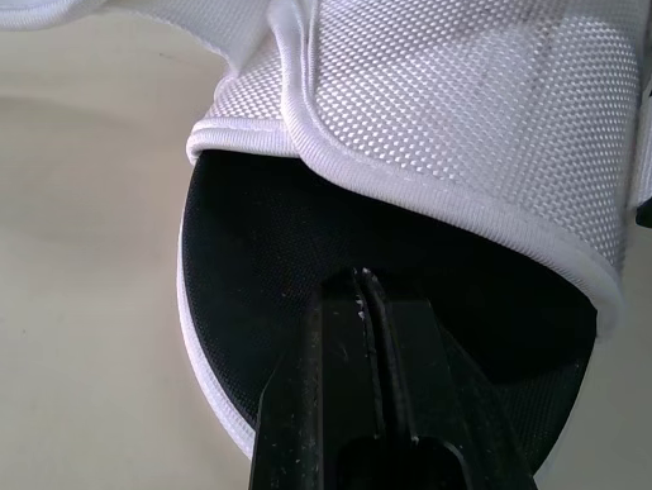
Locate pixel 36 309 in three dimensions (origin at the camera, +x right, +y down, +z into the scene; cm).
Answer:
(-7.0, 1.6, 11.7)

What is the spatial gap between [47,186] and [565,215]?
131mm

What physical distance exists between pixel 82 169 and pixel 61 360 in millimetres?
58

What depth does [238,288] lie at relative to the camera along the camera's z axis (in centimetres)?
11.1

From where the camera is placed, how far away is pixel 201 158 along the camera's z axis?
126mm

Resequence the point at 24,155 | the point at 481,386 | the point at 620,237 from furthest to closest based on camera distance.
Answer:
the point at 24,155, the point at 620,237, the point at 481,386

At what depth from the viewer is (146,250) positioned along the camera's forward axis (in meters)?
0.12

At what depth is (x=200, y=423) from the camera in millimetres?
103

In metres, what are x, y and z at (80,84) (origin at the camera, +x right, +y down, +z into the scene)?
(-0.082, -0.054, 0.164)

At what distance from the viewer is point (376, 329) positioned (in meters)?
0.07

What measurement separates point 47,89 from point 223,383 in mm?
120

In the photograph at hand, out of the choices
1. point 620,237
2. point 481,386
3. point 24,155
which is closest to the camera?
point 481,386

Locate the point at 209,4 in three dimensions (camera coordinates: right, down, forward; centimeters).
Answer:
(-2.7, -5.5, 11.3)

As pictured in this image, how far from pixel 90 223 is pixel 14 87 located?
0.220ft

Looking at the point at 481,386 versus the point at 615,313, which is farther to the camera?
the point at 615,313

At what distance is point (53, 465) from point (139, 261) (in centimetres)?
4.8

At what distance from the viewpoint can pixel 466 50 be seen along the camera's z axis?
94 mm

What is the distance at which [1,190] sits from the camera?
0.14 metres

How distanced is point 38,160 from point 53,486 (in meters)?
0.09

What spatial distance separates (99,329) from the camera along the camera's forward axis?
114 millimetres

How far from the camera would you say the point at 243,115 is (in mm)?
111

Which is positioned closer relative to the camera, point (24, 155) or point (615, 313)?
point (615, 313)

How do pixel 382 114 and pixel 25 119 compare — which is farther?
pixel 25 119
